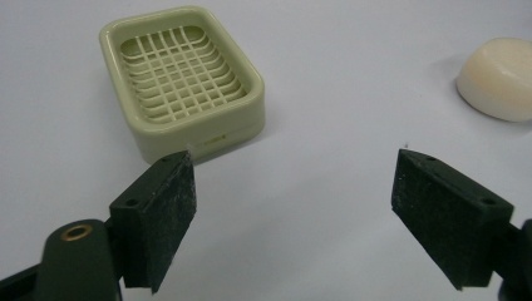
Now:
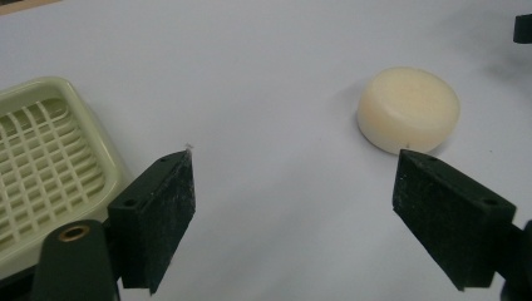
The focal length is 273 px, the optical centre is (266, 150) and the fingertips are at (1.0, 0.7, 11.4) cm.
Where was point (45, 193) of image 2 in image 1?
[193, 94]
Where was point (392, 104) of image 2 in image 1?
[505, 65]
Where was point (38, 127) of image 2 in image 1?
[180, 46]
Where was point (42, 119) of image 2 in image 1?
[182, 41]
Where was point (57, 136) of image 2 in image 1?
[196, 54]
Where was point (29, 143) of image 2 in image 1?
[175, 56]
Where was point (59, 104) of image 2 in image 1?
[195, 33]
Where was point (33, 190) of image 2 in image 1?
[183, 89]
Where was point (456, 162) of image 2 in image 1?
out of view
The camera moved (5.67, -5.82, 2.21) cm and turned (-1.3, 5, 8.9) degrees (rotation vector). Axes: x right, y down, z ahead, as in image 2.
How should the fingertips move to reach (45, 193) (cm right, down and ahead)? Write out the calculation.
Same point in image 1: (193, 94)
Lens distortion: small
Without the rotation = (193, 94) rotated by (1.3, -5, -8.9) degrees = (158, 100)
Parallax in x = 158 - 45 = 113 px
Pixels from centre = 158 - 266 = -108 px
Depth = (focal length * move right - pixels from centre * move ahead) / parallax = (273 * 5.67 - (-108) * 2.21) / 113 = (1547.91 - (-238.68)) / 113 = 1786.59 / 113 = 15.8 cm
Right of the camera = (x - centre x) * depth / focal length = (45 - 266) * 15.8 / 273 = -12.8 cm
Down from the camera = (y - centre y) * depth / focal length = (193 - 150) * 15.8 / 273 = 2.5 cm
Offset = (right, down, depth) - fingertips = (-12.8, 2.5, 15.8) - (1.0, 0.7, 11.4) = (-13.8, 1.8, 4.4) cm
Would the fingertips close on that exact spot? no
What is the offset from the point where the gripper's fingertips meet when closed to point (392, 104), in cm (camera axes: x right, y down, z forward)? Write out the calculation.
Same point in image 1: (505, 65)
Lens distortion: small
Without the rotation = (505, 65) rotated by (1.3, -5, -8.9) degrees = (453, 32)
Parallax in y = 32 - 104 = -72 px
Pixels from centre = 32 - 150 = -118 px
Depth = (focal length * move down - pixels from centre * move ahead) / parallax = (273 * (-5.82) - (-118) * 2.21) / (-72) = (-1588.86 - (-260.78)) / (-72) = -1328.08 / (-72) = 18.4 cm
Right of the camera = (x - centre x) * depth / focal length = (392 - 266) * 18.4 / 273 = 8.5 cm
Down from the camera = (y - centre y) * depth / focal length = (104 - 150) * 18.4 / 273 = -3.1 cm
Offset = (right, down, depth) - fingertips = (8.5, -3.1, 18.4) - (1.0, 0.7, 11.4) = (7.5, -3.8, 7.0) cm
Would the fingertips close on that exact spot? no
